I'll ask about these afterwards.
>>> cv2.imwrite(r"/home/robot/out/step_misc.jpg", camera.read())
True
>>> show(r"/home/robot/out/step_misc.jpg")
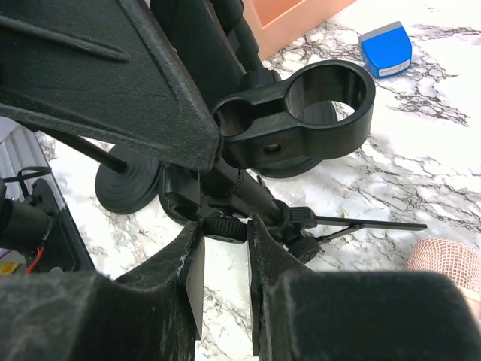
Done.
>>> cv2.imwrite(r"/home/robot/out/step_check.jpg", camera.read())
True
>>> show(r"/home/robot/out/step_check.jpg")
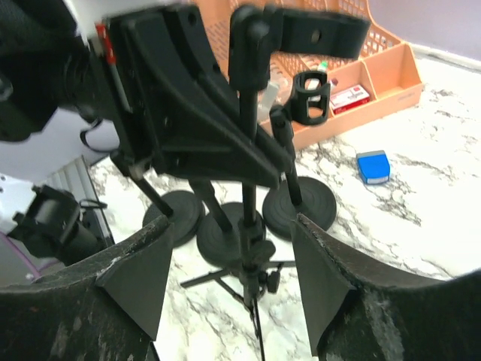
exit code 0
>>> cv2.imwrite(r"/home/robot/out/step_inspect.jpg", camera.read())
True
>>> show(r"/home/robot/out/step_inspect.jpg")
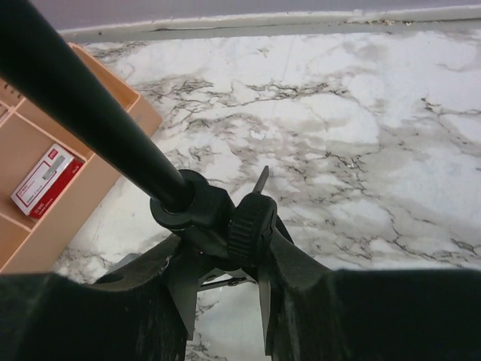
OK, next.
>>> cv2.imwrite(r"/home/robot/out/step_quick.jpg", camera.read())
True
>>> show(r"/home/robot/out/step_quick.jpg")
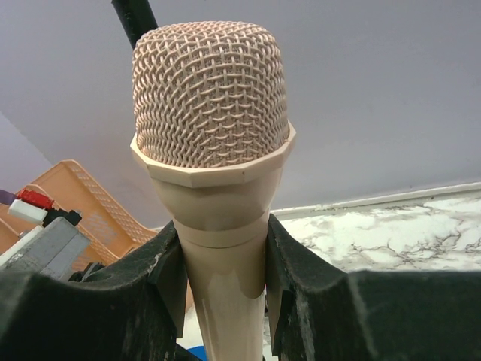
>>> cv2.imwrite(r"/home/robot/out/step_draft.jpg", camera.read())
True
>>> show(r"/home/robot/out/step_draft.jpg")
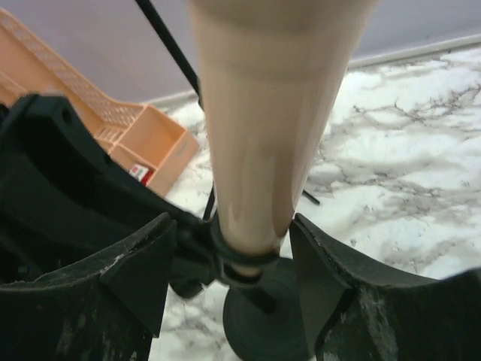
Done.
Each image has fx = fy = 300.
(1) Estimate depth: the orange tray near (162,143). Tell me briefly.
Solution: Somewhere near 51.8 centimeters.
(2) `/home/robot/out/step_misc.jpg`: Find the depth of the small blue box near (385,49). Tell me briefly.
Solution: It's about 29.8 centimeters away.
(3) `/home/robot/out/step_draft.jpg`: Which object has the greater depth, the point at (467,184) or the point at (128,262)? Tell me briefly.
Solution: The point at (467,184) lies farther out.
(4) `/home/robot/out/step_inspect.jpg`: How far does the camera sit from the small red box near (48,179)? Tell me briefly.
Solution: I'd estimate 28.2 centimeters.
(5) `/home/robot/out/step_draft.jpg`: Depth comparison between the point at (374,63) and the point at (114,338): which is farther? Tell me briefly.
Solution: The point at (374,63), by depth.
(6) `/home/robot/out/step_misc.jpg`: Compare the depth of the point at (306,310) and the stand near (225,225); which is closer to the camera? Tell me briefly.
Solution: The point at (306,310) is nearer.
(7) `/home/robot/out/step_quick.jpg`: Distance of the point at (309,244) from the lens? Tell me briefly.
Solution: Approximately 51.7 centimeters.
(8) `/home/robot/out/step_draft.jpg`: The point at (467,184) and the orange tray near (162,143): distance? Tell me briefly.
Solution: I'd say 43.9 centimeters.
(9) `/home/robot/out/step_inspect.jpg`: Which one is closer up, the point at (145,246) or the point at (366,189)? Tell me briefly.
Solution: The point at (366,189) is closest.
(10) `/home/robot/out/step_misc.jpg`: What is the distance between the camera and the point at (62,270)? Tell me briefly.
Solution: I'd estimate 37.3 centimeters.
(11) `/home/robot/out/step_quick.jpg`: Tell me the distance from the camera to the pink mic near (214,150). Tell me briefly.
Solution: The depth is 7.8 centimeters.
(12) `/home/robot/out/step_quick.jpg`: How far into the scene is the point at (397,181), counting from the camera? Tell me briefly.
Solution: About 51.7 centimeters.
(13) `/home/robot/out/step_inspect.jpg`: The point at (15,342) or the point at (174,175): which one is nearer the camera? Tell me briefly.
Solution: The point at (15,342) is closest.
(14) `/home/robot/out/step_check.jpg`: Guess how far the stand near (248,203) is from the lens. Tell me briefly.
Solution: It's about 21.6 centimeters away.
